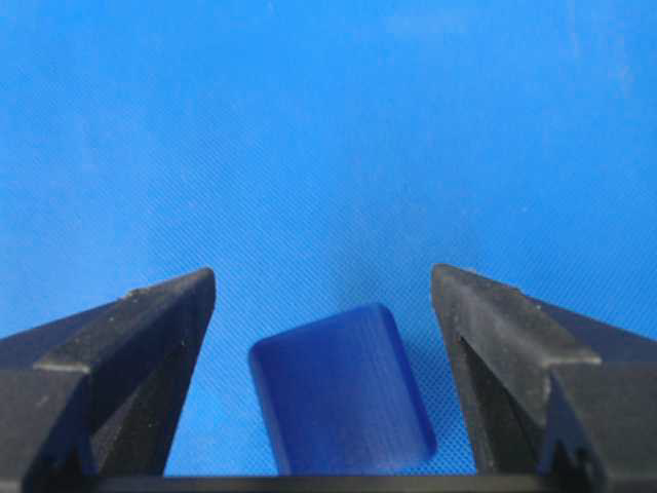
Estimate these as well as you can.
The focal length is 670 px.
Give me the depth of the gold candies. I can't find the gold candies in this picture.
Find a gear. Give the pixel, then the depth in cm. I don't see a gear.
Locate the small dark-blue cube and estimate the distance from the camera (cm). (341, 388), 16.2 cm
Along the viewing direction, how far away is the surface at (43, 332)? Roughly 10.4 cm.
